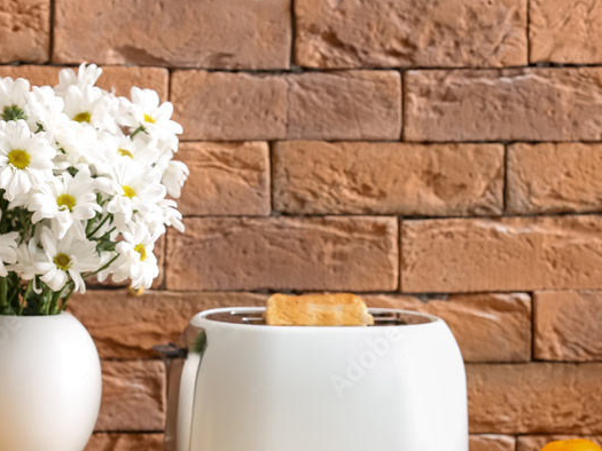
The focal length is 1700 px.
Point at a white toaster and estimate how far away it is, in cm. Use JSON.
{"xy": [315, 421], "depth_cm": 154.4}
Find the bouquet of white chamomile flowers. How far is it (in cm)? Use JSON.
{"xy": [28, 189], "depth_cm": 148.1}
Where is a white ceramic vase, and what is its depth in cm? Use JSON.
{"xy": [20, 408], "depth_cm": 155.5}
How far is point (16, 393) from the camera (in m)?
1.55
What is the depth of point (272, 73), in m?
1.80
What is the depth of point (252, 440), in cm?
155.2
